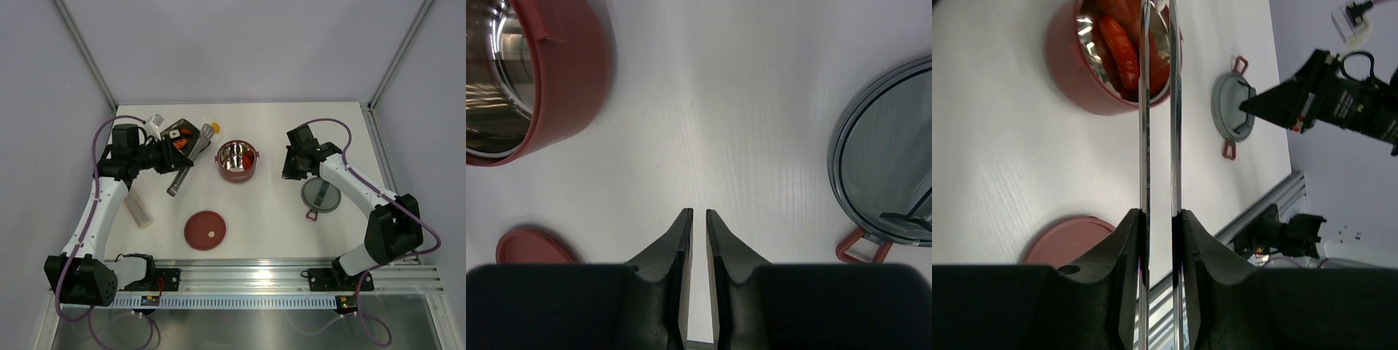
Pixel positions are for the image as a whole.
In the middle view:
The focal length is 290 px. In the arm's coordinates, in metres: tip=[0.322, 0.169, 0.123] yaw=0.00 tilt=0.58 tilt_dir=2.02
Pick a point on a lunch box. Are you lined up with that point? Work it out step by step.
Lunch box: at (568, 80)
Spot straight below the gripper: (735, 157)
Gap right in the image ≈ -0.102 m
Gap up in the image ≈ 0.067 m
Image right, in the arm's axes = (cos(yaw), sin(yaw)) = (cos(0.00), sin(0.00)) = (1.000, 0.000)
Image up, in the arm's axes = (-sin(yaw), cos(yaw)) = (0.000, 1.000)
Move = gap right · image right + gap up · image up = -0.102 · (1.000, 0.000) + 0.067 · (0.000, 1.000) = (-0.102, 0.067) m
Goal = tip + move = (0.322, 0.169) + (-0.102, 0.067) = (0.220, 0.236) m
Length of the move = √((-0.102)² + 0.067²) = 0.122 m
Lined up (within 0.02 m)? 0.122 ≥ 0.02, so no
